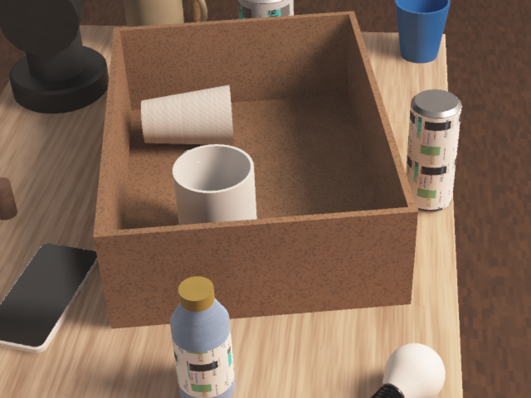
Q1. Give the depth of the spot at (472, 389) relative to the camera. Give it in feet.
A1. 5.5 feet.

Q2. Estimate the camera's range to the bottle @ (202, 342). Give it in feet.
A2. 2.7 feet.

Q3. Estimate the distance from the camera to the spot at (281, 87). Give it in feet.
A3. 4.1 feet.

